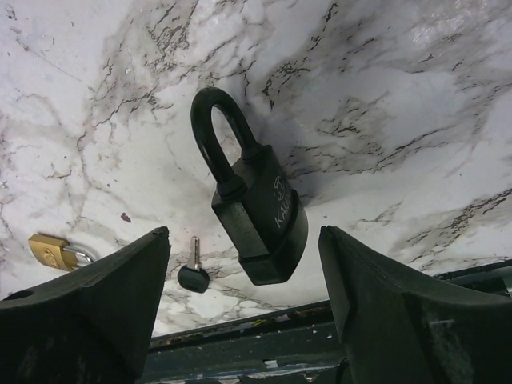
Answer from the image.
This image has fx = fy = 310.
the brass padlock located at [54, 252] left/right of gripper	left
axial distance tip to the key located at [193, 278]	3.1 cm
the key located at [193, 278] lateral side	left
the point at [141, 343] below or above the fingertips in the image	below
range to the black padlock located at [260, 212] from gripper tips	2.0 cm
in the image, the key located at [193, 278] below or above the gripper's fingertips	below
